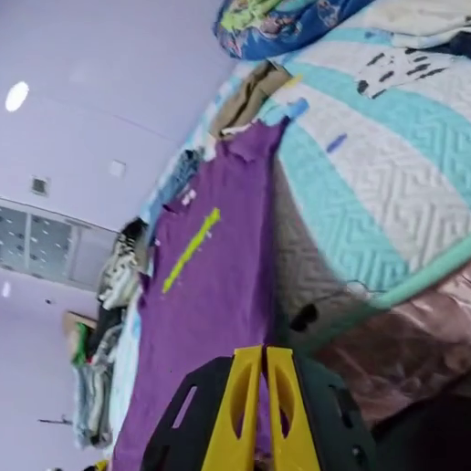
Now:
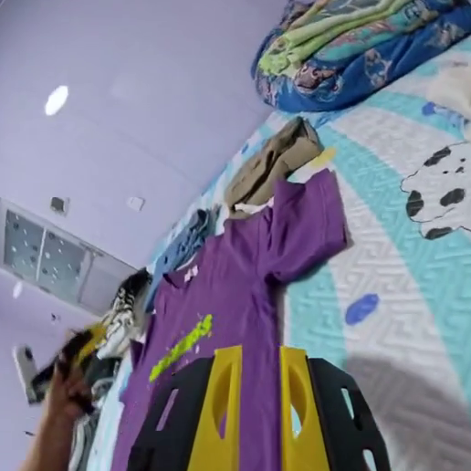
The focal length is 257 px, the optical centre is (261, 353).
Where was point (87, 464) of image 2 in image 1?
[109, 408]
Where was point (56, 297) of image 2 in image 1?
[48, 280]
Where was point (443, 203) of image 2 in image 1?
[380, 80]
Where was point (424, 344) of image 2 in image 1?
[379, 139]
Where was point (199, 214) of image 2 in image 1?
[187, 153]
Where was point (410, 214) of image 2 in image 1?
[360, 92]
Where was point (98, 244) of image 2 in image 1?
[83, 217]
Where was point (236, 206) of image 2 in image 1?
[224, 131]
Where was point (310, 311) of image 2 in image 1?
[301, 160]
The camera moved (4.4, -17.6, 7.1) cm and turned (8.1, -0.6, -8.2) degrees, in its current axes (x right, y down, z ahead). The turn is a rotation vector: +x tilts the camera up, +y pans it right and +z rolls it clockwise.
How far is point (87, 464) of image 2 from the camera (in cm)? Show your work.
Match in image 1: (109, 408)
Lens distortion: too large to triangulate
Estimated depth ≈ 87.2 cm
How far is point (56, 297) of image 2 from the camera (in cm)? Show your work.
Match in image 1: (48, 280)
Lens distortion: too large to triangulate
Estimated depth ≈ 214.0 cm
